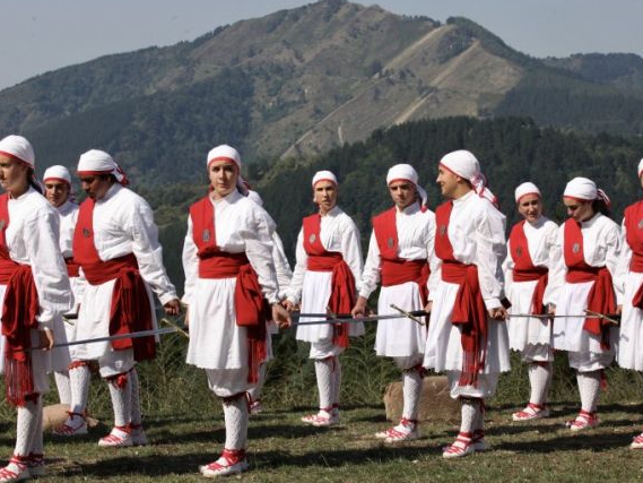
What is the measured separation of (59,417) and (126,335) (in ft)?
7.33

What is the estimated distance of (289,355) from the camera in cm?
1507

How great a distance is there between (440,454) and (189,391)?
4.25 meters

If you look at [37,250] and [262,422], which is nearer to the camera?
[37,250]

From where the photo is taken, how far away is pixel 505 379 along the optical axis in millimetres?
13520

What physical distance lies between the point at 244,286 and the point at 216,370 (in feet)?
1.82

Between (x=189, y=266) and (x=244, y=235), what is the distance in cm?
54

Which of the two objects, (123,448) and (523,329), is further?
(523,329)

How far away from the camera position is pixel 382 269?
10519mm

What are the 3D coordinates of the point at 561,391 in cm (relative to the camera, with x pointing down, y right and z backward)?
(164, 262, -1380)

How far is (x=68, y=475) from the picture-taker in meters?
7.72

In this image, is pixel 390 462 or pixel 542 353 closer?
pixel 390 462

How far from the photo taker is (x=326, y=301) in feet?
37.3

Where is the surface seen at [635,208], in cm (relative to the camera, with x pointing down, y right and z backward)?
(-24, 226, -907)

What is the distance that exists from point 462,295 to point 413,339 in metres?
1.79

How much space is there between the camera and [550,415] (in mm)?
11371

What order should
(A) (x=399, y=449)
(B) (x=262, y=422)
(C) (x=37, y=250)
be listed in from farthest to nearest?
(B) (x=262, y=422) > (A) (x=399, y=449) > (C) (x=37, y=250)

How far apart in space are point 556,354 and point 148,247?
7168 millimetres

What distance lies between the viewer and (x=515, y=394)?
1333cm

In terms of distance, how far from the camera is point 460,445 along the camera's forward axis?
8454 mm

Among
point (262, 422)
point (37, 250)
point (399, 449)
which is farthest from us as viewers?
point (262, 422)

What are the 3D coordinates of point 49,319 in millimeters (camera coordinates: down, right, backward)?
(442, -1545, -7193)

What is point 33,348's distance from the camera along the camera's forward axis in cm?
735
